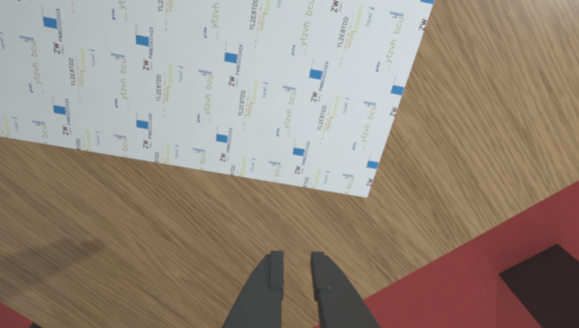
<question>How far does the camera sit from the spot at pixel (461,199)?</question>
<answer>267 millimeters</answer>
<question>Can you tell me whether the spot at pixel (351,152) or the spot at pixel (20,262) is closer to the camera?</question>
<answer>The spot at pixel (351,152)</answer>
<question>The spot at pixel (92,57) closer than the spot at pixel (552,180)? (Y/N)</question>
<answer>Y</answer>
